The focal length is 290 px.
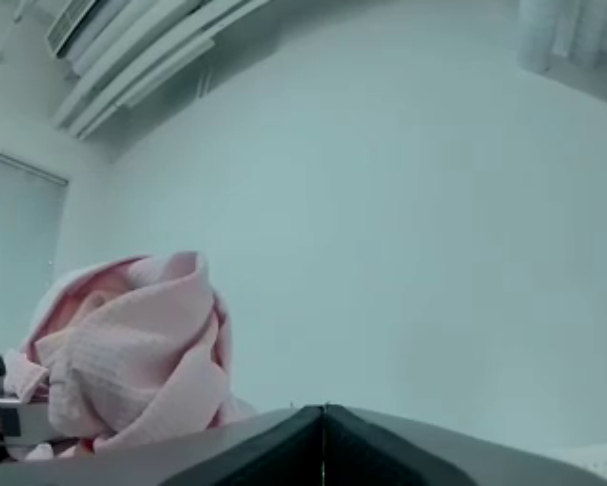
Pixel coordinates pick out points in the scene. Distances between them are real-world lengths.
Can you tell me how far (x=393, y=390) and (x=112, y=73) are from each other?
2277 mm

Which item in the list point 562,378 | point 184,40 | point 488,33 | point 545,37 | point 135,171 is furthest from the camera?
point 135,171

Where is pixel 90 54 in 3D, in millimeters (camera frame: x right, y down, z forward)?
(-1323, -1171, 1390)

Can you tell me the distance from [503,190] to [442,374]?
0.554 m

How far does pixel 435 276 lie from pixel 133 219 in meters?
1.670

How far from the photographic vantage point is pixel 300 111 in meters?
1.178

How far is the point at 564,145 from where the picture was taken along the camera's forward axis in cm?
65.4

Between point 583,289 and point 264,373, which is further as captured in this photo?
point 264,373

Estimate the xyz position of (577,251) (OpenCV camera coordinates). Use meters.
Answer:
(0.731, 0.012, 0.578)

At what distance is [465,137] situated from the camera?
2.662 feet

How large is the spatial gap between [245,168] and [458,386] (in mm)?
1138

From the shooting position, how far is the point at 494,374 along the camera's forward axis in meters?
0.608

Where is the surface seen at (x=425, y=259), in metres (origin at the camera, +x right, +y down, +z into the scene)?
(0.351, 0.044, 0.779)

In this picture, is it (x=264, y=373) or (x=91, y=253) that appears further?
(x=91, y=253)

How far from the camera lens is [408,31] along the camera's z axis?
1036 millimetres

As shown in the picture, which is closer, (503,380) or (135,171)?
(503,380)

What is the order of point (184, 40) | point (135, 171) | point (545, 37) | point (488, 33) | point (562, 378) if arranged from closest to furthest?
point (562, 378) < point (545, 37) < point (488, 33) < point (184, 40) < point (135, 171)

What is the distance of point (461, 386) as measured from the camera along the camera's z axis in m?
0.639

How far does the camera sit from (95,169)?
200.5 cm

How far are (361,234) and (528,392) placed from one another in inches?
25.91

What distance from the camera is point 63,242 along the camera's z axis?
5.601ft

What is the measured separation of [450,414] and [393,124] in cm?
93.8

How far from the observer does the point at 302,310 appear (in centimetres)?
92.2
